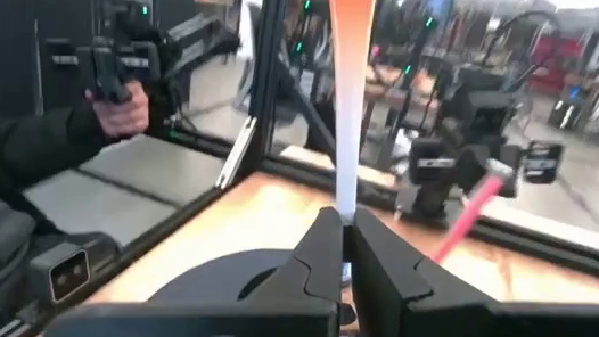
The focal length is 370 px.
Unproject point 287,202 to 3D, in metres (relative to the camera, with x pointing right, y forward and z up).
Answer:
(-0.020, 0.628, -0.057)

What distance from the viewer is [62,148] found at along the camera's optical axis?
0.627 m

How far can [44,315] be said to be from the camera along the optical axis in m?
0.363

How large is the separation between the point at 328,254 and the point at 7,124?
29.47 inches

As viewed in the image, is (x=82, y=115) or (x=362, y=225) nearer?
(x=362, y=225)

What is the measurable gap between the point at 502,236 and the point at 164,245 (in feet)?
1.739

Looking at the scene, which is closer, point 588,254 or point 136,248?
point 136,248

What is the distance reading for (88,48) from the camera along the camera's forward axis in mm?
581

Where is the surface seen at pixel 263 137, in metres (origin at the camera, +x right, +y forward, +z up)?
(-0.068, 0.713, 0.061)

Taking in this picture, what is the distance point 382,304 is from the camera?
71 millimetres

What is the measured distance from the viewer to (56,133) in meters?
0.622

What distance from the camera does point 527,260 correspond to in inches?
22.42

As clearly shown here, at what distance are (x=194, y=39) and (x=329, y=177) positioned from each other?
1.366ft

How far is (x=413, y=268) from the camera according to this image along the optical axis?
0.067 metres

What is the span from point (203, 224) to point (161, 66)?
1.192ft

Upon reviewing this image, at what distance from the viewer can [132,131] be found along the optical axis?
25.13 inches

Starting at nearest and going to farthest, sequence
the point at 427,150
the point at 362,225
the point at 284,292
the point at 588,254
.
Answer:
the point at 284,292 < the point at 362,225 < the point at 427,150 < the point at 588,254

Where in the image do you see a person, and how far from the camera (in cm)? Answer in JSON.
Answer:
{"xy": [27, 147], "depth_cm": 61.6}
